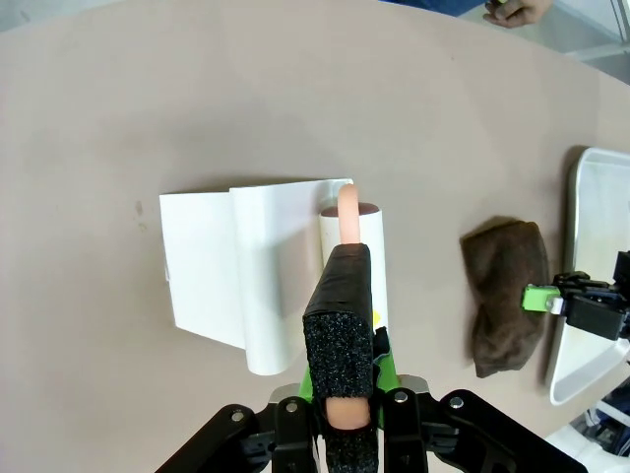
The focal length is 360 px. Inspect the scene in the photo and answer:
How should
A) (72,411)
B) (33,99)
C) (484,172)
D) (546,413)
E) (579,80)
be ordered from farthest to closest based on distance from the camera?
1. (546,413)
2. (579,80)
3. (484,172)
4. (72,411)
5. (33,99)

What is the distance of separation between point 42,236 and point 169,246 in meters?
0.110

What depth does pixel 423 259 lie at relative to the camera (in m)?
0.319

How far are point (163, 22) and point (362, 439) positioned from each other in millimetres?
292

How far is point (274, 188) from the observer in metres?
0.182

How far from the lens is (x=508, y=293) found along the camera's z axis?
318 millimetres

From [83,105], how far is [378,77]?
239 mm

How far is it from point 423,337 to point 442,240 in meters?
0.097

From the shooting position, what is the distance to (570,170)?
36.2 centimetres

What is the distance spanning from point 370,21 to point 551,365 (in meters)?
0.478

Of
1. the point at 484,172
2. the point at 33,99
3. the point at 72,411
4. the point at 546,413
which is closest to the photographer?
the point at 33,99

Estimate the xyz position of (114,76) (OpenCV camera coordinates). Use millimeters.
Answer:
(-150, -124, 218)

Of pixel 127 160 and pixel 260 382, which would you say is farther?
pixel 260 382

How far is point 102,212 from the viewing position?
0.769 ft

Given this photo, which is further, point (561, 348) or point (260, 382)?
point (561, 348)

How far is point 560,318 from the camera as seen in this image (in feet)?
1.282

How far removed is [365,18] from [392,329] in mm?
282

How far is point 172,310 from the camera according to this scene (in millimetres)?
262

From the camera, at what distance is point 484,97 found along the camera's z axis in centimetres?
31.0

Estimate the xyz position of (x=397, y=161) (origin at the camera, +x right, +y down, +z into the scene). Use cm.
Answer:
(7.0, -6.9, 29.4)

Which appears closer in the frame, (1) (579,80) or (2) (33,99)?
(2) (33,99)

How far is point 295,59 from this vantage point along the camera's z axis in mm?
255

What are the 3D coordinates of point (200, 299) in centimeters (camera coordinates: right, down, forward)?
(-7.9, 3.9, 23.6)
